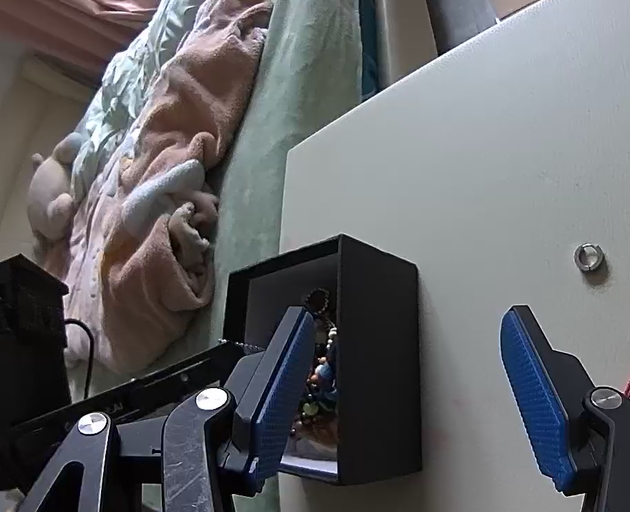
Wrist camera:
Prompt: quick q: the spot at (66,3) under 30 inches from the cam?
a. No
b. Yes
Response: a. No

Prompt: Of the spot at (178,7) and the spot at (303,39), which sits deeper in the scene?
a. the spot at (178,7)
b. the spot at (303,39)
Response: a. the spot at (178,7)

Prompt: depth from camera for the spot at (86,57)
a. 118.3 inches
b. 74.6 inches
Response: b. 74.6 inches

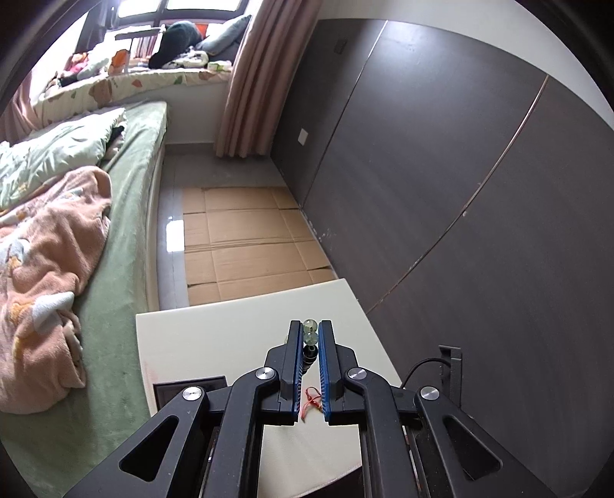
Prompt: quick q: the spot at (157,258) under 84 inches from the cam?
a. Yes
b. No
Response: a. Yes

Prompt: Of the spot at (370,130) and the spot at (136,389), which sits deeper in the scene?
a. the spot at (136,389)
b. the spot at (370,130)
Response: b. the spot at (370,130)

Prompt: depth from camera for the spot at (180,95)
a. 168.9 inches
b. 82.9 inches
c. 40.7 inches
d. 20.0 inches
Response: c. 40.7 inches

